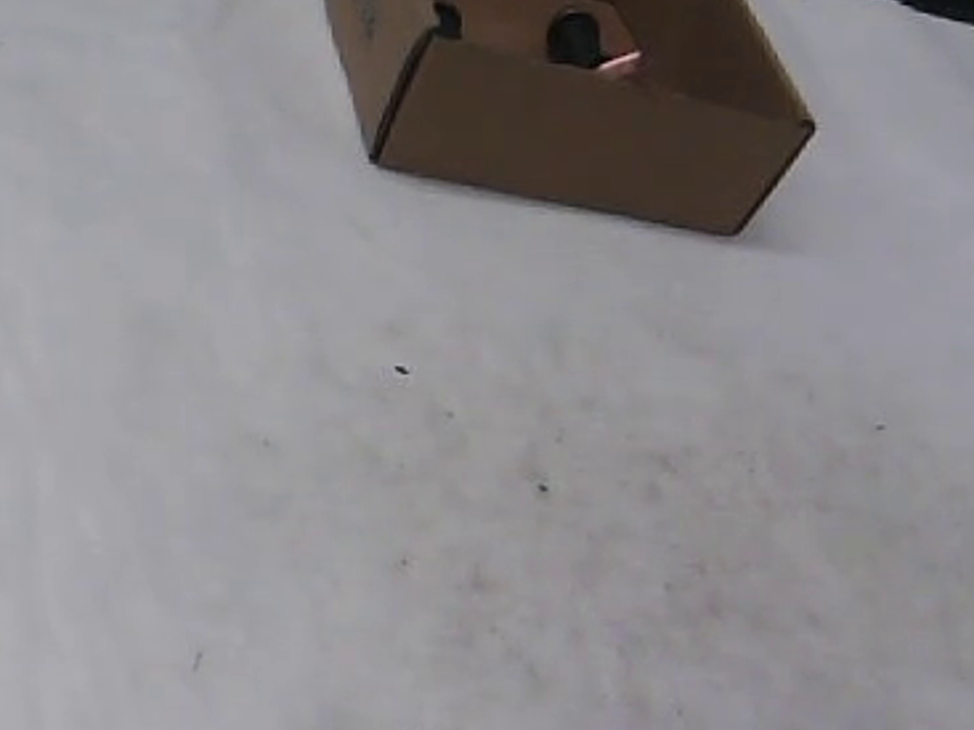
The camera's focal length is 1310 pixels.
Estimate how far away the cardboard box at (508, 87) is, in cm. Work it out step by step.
Real size ≈ 15.9 cm
Endpoints: (351, 87), (792, 87)
Size in pixels = 792 - 351 = 441 px
Depth = focal length × real size / size in pixels = 1310 × 15.9 / 441 = 47.2 cm
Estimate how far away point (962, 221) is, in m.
0.573
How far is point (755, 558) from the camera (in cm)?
37.8
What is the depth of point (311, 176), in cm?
41.3
